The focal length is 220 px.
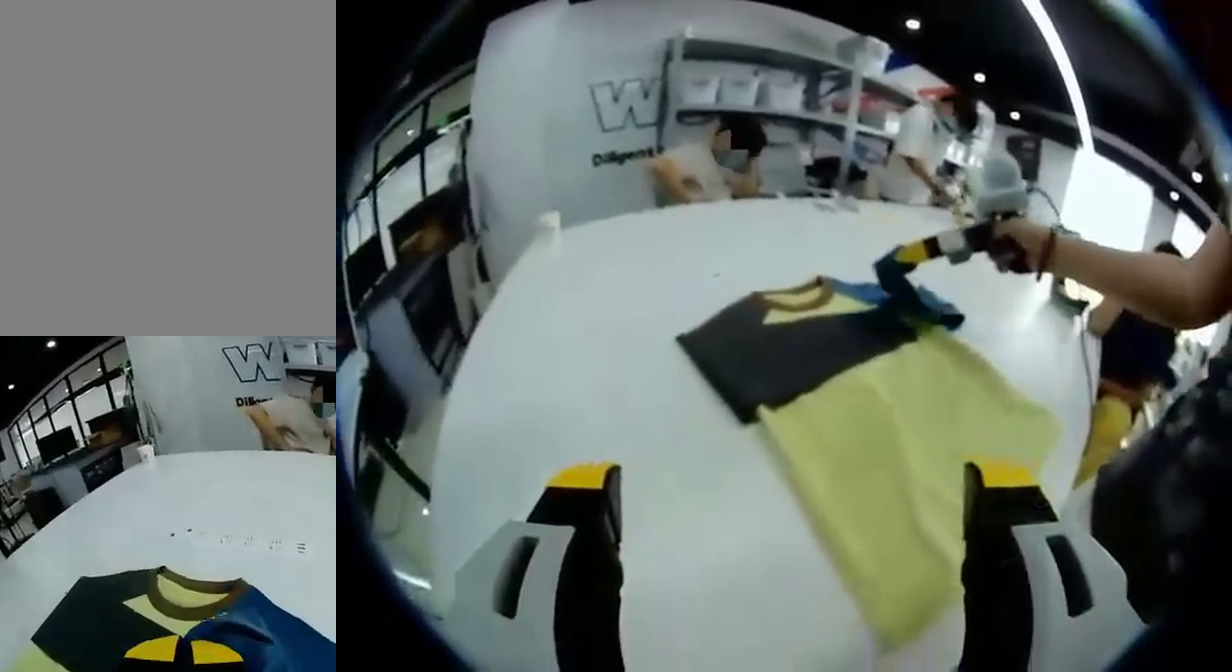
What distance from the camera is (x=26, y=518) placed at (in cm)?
329.3

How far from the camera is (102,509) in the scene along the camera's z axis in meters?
0.630

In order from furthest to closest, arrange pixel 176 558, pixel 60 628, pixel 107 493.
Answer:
pixel 107 493 > pixel 176 558 > pixel 60 628

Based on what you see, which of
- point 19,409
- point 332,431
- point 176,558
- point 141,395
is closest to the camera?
point 176,558

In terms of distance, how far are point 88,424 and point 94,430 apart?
0.168m

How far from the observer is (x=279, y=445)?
1005 mm

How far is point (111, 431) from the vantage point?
2369 millimetres

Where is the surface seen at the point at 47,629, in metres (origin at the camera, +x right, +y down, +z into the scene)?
(-0.182, 0.176, 0.245)

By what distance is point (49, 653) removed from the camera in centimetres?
20.7

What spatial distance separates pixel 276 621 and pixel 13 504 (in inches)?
179.87

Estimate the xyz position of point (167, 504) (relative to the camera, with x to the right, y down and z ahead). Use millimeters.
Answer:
(-2, 3, 538)

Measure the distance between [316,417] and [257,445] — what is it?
1.276 meters

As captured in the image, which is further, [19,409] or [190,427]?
[19,409]

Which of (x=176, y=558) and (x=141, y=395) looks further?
(x=141, y=395)

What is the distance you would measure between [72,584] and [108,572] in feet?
0.243

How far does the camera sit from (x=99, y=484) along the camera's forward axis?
222.6cm

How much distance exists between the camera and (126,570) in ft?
1.129

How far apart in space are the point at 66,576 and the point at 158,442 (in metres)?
2.389

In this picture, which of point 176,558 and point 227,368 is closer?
point 176,558

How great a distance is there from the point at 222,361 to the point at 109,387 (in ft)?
6.826

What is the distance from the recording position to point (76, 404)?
375.7cm

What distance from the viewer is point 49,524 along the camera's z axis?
25.57 inches

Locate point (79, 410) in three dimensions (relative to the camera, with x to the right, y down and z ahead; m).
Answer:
(-1.731, -1.908, 3.785)
